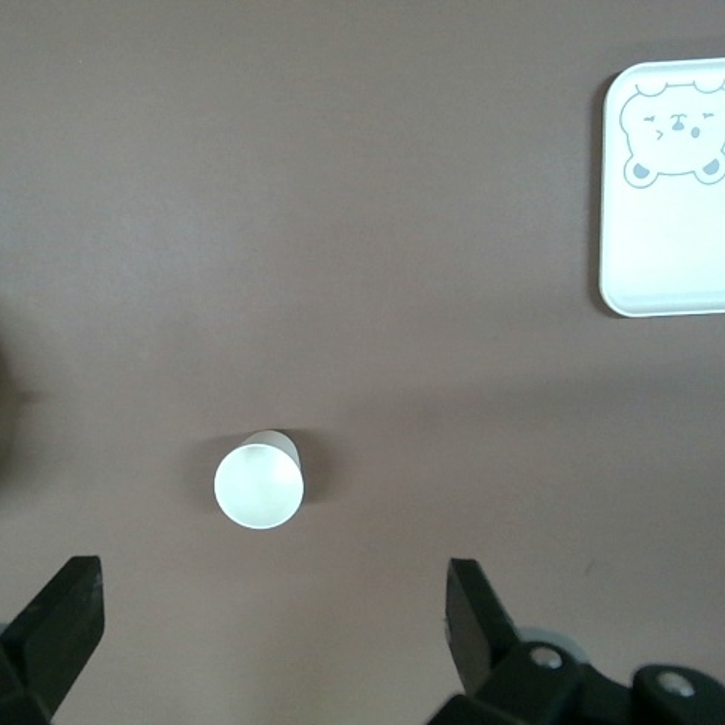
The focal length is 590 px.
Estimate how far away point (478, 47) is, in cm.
51.9
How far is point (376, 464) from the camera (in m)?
0.58
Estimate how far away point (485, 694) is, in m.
0.09
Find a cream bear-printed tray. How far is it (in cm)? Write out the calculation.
Location: (694, 129)
Edge pixels: (694, 61), (694, 313)
Apparent size = 313 − 61 = 252 px
True size ≈ 22.2 cm
Distance = focal length × true size / apparent size = 590 × 22.2 / 252 = 52.0 cm
